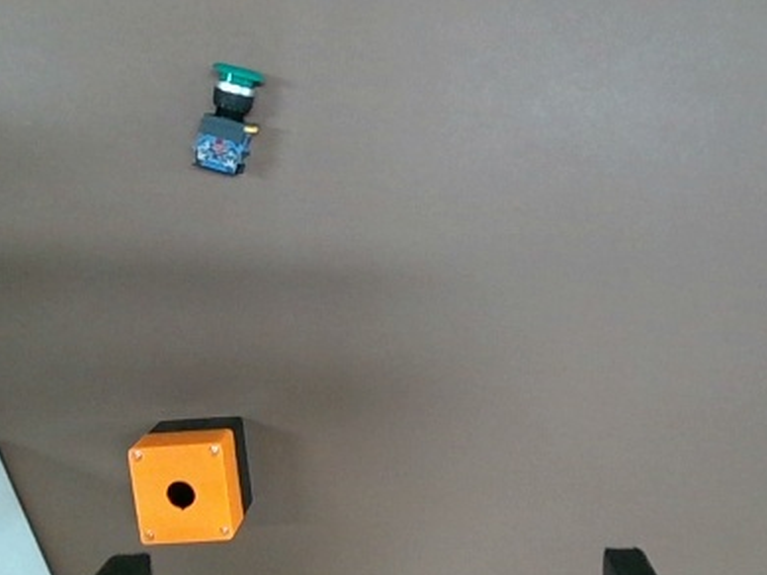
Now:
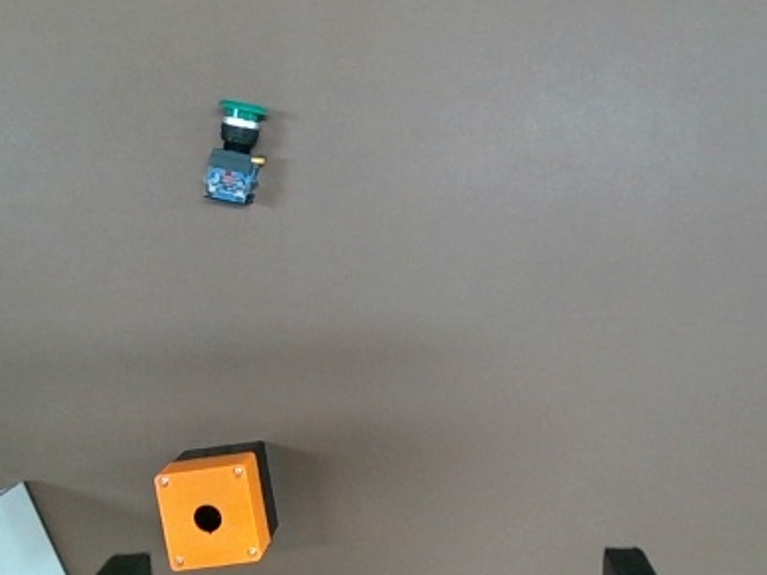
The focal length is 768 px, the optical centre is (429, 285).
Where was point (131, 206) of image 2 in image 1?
[115, 167]
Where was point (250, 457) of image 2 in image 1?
[227, 435]
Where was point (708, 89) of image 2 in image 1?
[725, 87]
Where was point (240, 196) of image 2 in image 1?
[230, 166]
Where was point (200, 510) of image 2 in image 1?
[173, 486]
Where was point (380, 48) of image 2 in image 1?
[386, 18]
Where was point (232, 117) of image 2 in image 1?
[225, 82]
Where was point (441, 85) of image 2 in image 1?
[448, 63]
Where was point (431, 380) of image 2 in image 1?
[417, 366]
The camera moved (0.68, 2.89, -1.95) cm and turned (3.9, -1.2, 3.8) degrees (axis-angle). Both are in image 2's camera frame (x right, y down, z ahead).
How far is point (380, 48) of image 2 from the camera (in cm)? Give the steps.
Same point in image 1: (386, 18)
Lens distortion: small
With the camera's turn undone = (386, 18) rotated by (-3.9, 1.2, -3.8) degrees = (387, 78)
Disparity in y = 78 − 48 = 30 px
Pixels from centre = 78 − 285 = -207 px
Depth = (focal length × move down − pixels from centre × move ahead) ÷ disparity = (768 × 2.89 − (-207) × (-1.95)) ÷ 30 = (2219.52 − 403.65) ÷ 30 = 1815.87 ÷ 30 = 60.5 cm
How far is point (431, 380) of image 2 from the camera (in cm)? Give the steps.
Same point in image 1: (417, 366)
Lens distortion: small
With the camera's turn undone = (417, 366) rotated by (-3.9, 1.2, -3.8) degrees = (440, 419)
Disparity in y = 419 − 380 = 39 px
Pixels from centre = 419 − 285 = 134 px
Depth = (focal length × move down − pixels from centre × move ahead) ÷ disparity = (768 × 2.89 − 134 × (-1.95)) ÷ 39 = (2219.52 − (-261.3)) ÷ 39 = 2480.82 ÷ 39 = 63.6 cm
